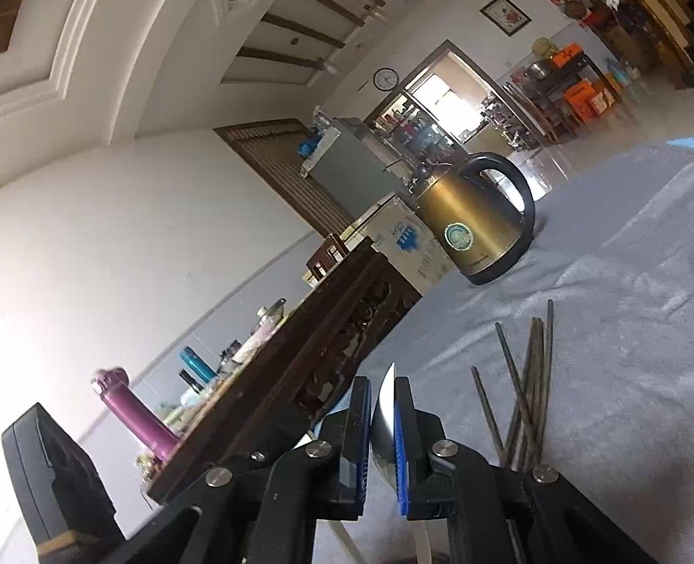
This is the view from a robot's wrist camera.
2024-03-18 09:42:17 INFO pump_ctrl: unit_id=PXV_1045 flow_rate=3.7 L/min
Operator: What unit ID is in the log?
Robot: The unit ID in the log is PXV_1045.
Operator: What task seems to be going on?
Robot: The gripper seems to be picking up or moving thin sticks on a cloth-covered table.
Operator: Please report the distance between the lens and the brass-coloured kettle at (471, 230). No need to be exact.
Robot: 515 millimeters
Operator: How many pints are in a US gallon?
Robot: 8 pints
Operator: Hey, which is nearer the camera, the spot at (566, 135) or the spot at (378, 100)?
Robot: the spot at (566, 135)
Operator: distance from camera to the spot at (457, 462)? No need to be exact.
Robot: 70 millimeters
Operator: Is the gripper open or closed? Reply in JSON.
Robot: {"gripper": "closed"}
Operator: what depth is the dark carved sideboard at (319, 340) at
No need to be exact.
Robot: 753 millimeters
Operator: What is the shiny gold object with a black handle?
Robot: An electric kettle
